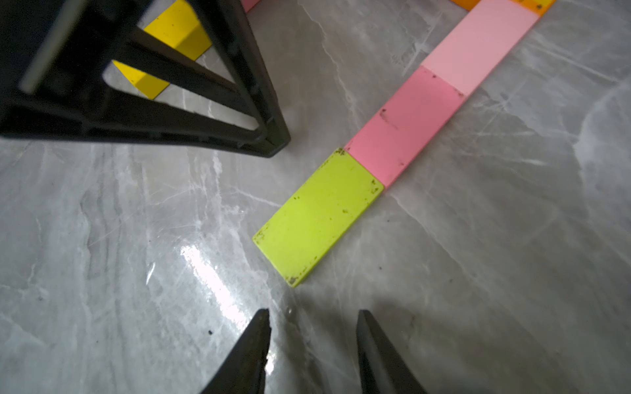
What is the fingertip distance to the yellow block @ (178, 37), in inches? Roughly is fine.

7 inches.

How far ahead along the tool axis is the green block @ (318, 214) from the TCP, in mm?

27 millimeters.

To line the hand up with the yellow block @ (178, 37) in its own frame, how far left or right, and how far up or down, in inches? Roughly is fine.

Left 3 inches and up 4 inches.

